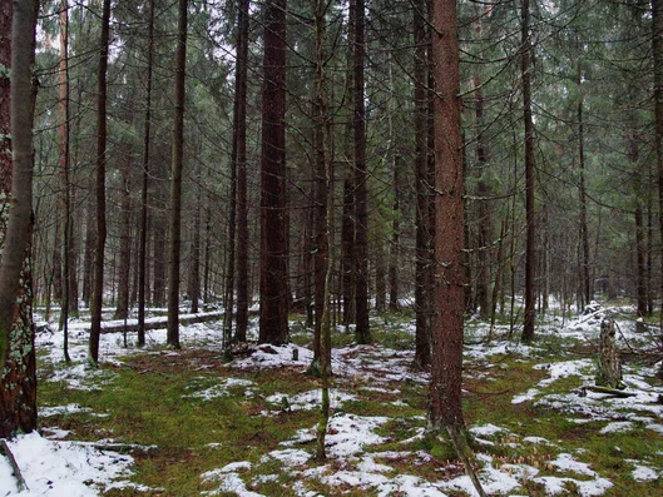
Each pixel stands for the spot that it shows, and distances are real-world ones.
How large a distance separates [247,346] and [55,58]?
12132 mm

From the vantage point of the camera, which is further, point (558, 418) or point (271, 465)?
point (558, 418)

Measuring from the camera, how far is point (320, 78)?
5092 mm

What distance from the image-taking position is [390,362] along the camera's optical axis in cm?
1028

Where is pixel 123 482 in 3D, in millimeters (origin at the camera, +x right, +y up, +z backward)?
(-1964, -2217, -4253)

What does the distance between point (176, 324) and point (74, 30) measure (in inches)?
377

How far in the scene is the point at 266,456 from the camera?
4942 mm

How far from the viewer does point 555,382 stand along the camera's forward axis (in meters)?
8.93

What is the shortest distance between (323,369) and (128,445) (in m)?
2.47

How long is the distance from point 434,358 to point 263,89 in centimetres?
802

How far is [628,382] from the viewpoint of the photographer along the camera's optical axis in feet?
26.9

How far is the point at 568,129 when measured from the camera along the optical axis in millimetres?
20270

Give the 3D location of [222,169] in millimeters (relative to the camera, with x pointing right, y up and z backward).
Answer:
(-6537, 4745, -26851)

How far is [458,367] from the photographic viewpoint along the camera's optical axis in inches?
189

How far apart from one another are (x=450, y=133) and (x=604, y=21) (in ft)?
33.7

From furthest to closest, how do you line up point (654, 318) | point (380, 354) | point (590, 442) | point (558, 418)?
point (654, 318)
point (380, 354)
point (558, 418)
point (590, 442)

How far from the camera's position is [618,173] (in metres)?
18.1

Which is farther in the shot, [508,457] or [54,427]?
[54,427]

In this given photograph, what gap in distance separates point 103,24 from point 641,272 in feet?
64.2

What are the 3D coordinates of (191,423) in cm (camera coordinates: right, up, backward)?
(-193, -242, -616)

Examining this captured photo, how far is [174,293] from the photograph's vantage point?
11.7 m

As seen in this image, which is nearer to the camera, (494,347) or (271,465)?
(271,465)

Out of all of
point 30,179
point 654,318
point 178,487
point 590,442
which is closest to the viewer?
point 30,179
